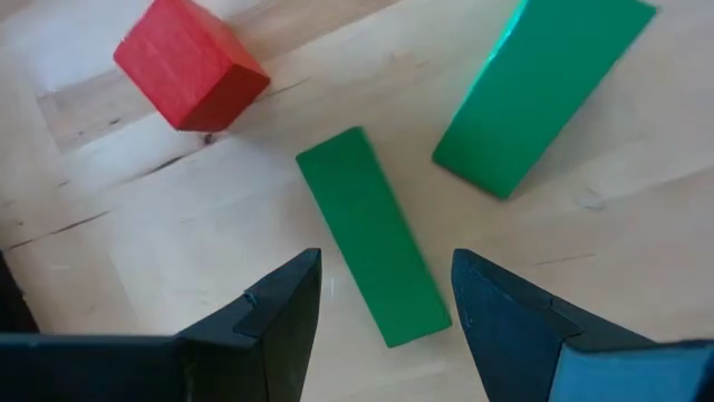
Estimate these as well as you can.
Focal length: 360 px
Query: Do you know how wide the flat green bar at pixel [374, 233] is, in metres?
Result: 0.025 m.
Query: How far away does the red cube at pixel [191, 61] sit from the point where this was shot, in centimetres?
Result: 10.5 cm.
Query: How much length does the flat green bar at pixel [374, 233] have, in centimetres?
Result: 7.7 cm.
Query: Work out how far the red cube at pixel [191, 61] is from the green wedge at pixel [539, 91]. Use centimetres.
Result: 10.1 cm.
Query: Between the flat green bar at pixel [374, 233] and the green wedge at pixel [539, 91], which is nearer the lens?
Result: The green wedge.
